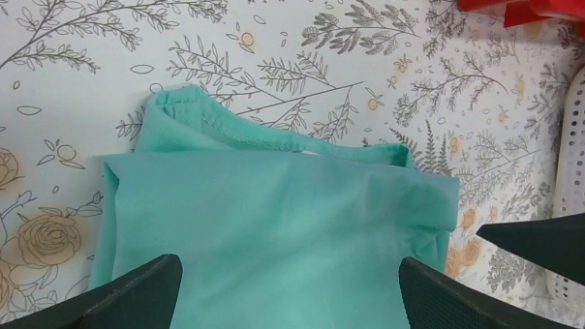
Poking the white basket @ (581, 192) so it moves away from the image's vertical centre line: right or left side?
left
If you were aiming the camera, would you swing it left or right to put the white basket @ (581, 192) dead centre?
right
